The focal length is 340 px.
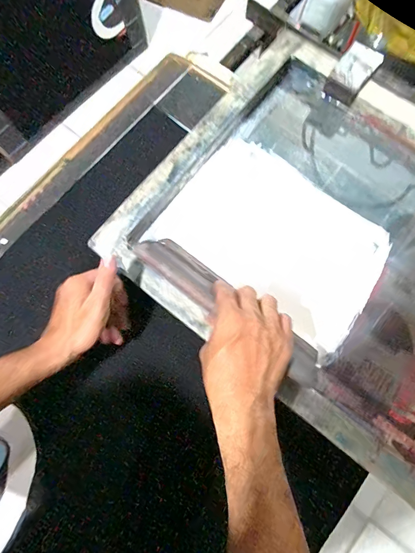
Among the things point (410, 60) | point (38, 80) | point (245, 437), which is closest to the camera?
point (245, 437)

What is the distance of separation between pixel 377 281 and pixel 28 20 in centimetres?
139.4

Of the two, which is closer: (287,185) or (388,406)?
(388,406)

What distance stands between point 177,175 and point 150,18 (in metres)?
1.594

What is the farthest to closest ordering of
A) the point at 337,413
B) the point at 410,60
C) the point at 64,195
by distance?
the point at 410,60
the point at 64,195
the point at 337,413

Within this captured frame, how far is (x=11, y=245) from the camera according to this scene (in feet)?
1.678

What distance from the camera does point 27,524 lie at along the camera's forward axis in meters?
0.420

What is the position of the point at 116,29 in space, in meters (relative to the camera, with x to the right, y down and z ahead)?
(-0.370, -1.006, 1.390)

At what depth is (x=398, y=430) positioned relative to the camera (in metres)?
0.441

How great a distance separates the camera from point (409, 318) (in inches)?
18.53

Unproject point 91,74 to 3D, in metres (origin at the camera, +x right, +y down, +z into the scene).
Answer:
(-0.484, -0.840, 1.421)

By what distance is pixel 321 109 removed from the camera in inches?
21.69

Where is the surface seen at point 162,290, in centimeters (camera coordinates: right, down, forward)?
(-6.0, 1.9, 45.3)

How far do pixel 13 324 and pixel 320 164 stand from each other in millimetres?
533

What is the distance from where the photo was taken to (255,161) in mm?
538

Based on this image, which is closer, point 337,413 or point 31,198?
point 337,413

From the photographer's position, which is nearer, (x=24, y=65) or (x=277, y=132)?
(x=277, y=132)

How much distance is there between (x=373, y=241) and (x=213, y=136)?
28.0 cm

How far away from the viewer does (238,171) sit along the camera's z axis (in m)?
0.538

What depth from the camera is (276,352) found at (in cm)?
33.3

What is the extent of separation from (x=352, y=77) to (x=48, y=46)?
1.222 m

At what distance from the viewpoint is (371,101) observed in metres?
0.533

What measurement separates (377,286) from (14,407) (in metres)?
0.522
